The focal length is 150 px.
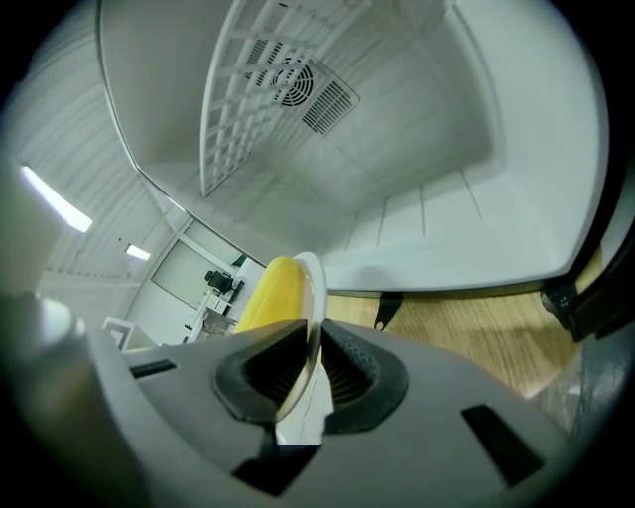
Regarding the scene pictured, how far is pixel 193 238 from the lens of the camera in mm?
3674

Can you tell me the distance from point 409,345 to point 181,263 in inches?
208.18

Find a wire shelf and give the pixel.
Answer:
(243, 99)

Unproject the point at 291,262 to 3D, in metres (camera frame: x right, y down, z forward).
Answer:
(-0.026, 0.012, 0.150)

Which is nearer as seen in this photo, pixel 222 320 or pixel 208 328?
pixel 208 328

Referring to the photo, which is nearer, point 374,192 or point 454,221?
point 454,221

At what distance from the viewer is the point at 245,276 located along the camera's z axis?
9.067ft

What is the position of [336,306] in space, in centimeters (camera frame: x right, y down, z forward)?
(3.8, 10.4, 27.1)

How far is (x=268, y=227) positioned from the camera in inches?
11.51

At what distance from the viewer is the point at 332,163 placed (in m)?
0.270

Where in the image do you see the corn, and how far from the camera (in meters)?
(268,296), 0.130 meters

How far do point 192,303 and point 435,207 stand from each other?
535.2 cm

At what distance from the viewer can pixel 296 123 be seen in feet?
0.737

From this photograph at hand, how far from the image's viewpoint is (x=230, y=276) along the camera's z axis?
4237 mm

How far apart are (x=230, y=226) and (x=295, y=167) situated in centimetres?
19.1

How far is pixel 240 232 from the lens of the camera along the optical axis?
0.259m

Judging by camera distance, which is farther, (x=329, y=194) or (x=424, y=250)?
(x=329, y=194)

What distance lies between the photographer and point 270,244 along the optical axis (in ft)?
0.948

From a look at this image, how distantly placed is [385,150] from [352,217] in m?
0.138
